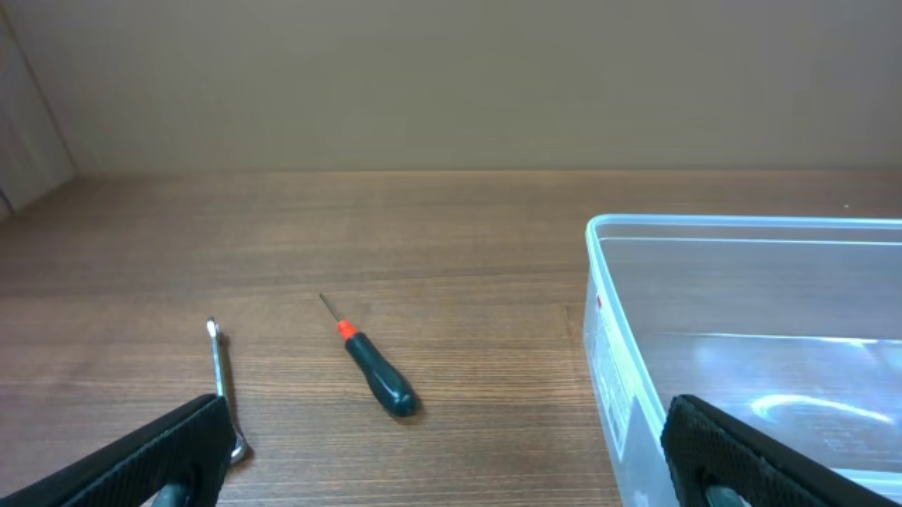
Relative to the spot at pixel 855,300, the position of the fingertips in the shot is lower.
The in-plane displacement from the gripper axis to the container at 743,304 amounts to 21.2 centimetres right and 10.6 centimetres down.
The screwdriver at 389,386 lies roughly 21.1 centimetres from the fingertips.
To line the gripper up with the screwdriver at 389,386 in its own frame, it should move 4.0 centimetres left and 13.5 centimetres down.
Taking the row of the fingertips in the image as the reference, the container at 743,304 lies above it.
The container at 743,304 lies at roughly 33.0 centimetres from the camera.
